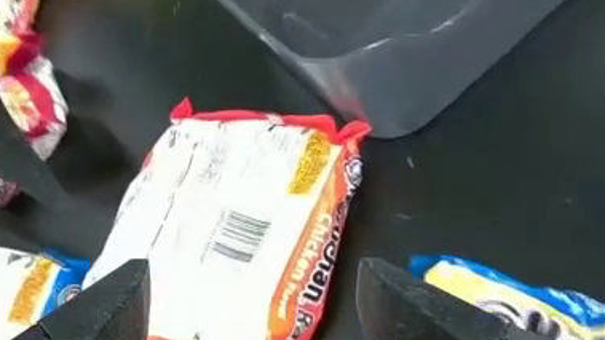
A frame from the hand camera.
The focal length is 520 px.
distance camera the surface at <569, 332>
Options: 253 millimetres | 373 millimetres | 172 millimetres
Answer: 172 millimetres
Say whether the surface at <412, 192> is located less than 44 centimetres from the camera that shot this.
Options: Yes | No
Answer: Yes
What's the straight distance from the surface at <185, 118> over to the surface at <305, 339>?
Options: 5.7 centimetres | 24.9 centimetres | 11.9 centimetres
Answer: 11.9 centimetres
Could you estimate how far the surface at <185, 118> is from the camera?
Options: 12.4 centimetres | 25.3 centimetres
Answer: 25.3 centimetres
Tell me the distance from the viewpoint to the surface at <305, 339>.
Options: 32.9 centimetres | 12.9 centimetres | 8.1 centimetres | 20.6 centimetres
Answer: 20.6 centimetres
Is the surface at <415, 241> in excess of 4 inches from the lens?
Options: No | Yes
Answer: Yes
